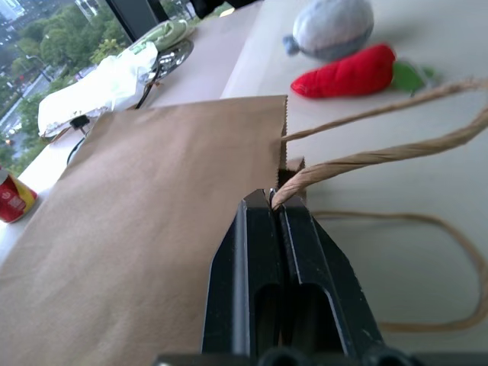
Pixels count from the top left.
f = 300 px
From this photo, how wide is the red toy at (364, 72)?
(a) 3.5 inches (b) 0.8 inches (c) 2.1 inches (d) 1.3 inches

(d) 1.3 inches

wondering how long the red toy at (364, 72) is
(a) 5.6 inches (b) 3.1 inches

(b) 3.1 inches

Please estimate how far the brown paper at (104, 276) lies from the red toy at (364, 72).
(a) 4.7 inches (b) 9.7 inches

(b) 9.7 inches

